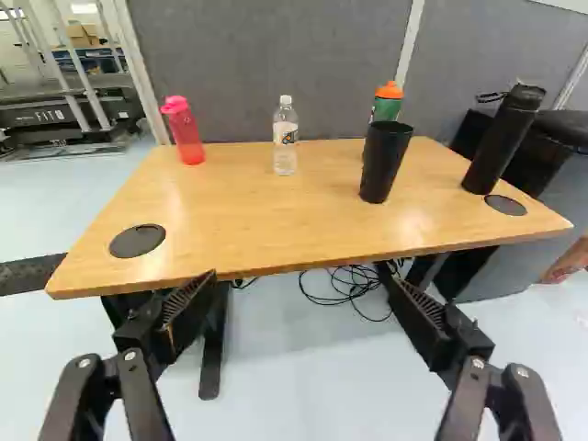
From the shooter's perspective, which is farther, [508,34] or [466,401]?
[508,34]

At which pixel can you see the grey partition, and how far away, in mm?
[266, 63], 687 mm

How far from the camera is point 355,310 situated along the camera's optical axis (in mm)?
979

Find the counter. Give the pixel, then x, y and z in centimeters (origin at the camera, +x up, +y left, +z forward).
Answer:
(257, 220), at (1.9, 9.5, 47.1)

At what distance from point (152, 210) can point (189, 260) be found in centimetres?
19.6

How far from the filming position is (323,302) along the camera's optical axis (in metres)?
1.006

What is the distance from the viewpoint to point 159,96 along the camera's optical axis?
690 mm

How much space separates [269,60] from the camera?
683mm

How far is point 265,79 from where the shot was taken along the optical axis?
71.3cm

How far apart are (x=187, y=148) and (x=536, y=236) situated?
0.878 m

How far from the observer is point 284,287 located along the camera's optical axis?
107.1 cm

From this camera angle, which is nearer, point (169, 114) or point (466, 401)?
point (466, 401)

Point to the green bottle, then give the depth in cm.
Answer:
(388, 107), 57.2 cm

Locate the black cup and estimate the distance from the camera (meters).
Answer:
(384,163), 0.452 meters

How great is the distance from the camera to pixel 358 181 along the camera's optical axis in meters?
0.602

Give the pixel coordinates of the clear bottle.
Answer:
(285, 138)

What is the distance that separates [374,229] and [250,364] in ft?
2.296

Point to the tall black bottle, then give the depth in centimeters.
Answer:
(503, 138), 47.8 centimeters

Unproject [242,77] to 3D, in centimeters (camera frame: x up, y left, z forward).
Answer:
(48.8, 19.2, 69.9)

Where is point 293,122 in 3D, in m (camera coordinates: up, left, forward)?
(0.260, 0.020, 0.531)

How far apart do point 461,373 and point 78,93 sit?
307.6cm

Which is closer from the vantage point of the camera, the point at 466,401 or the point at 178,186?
the point at 466,401

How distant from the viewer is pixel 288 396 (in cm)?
73.4
